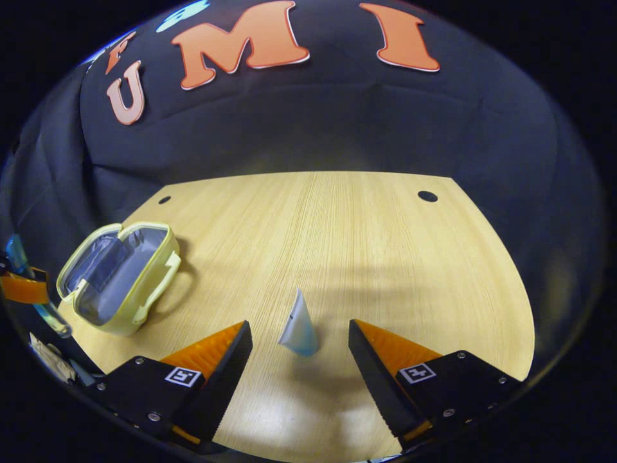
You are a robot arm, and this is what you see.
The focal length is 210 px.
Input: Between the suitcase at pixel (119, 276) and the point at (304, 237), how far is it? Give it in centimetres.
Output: 45.7 cm
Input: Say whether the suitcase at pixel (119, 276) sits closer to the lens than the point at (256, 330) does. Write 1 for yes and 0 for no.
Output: 0
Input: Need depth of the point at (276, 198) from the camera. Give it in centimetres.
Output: 51.7 cm
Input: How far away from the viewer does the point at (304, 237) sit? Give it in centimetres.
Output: 39.4 cm
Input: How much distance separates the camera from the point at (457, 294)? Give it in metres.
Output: 0.254 m
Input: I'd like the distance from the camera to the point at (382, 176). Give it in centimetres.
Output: 55.0 cm
